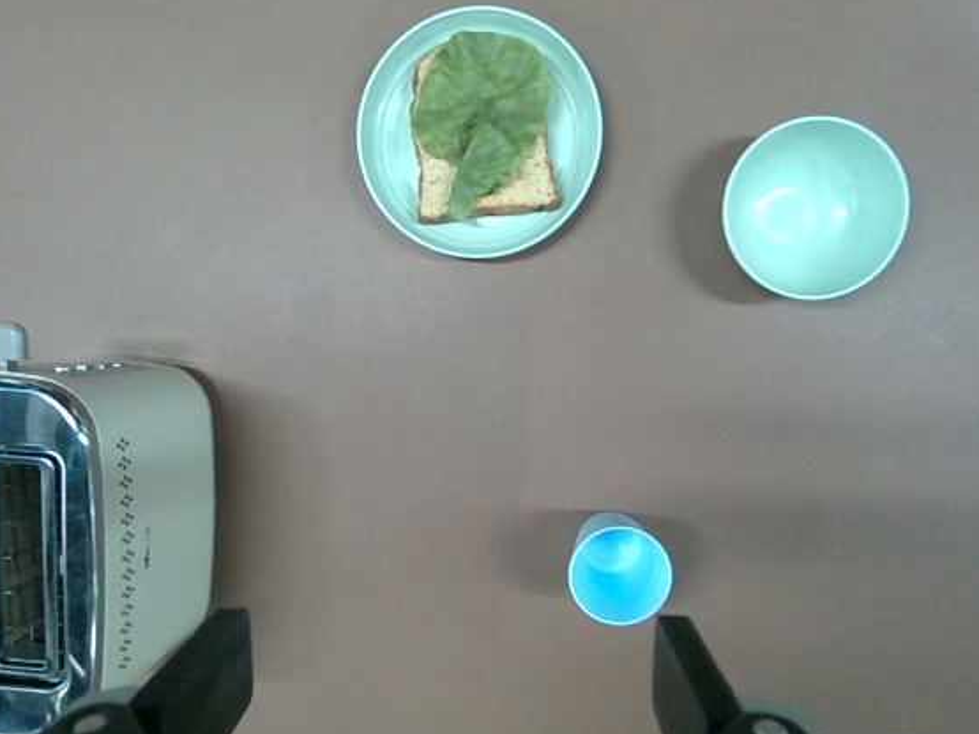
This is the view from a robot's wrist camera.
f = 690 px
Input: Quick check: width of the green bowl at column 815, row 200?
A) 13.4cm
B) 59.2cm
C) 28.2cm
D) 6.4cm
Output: A
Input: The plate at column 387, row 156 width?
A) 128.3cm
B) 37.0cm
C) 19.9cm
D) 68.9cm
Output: C
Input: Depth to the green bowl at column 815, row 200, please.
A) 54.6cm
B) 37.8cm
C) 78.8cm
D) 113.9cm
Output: A
